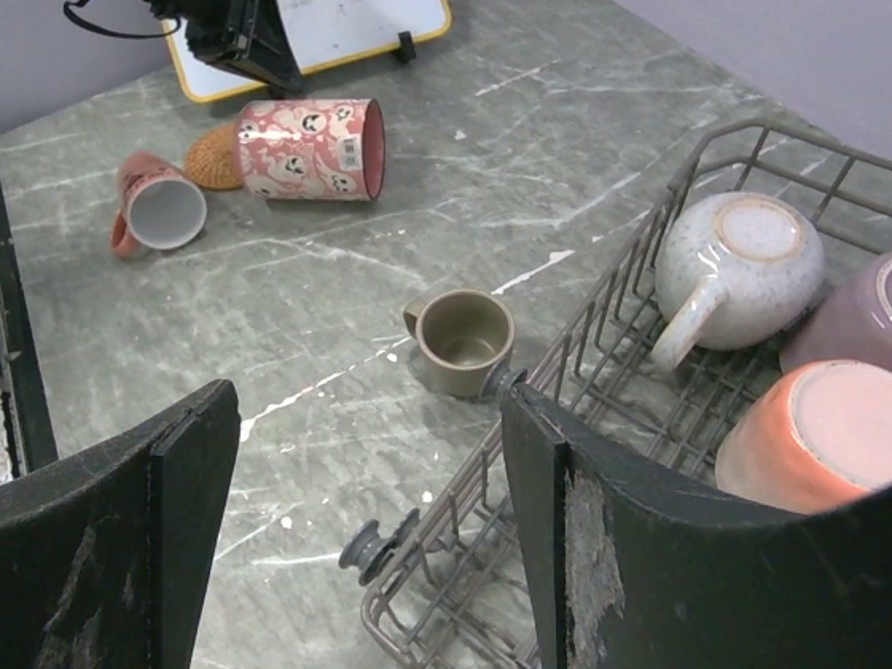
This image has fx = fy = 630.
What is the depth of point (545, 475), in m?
0.107
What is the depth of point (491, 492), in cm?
41.0
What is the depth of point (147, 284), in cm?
55.4
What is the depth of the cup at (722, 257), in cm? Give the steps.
True size ≈ 9.8 cm
Edge pixels: (705, 200), (749, 345)
Size in the image = √((749 - 705)² + (345 - 200)²) = 152 px
Depth = focal length × true size / size in the image = 630 × 9.8 / 152 = 40.6 cm
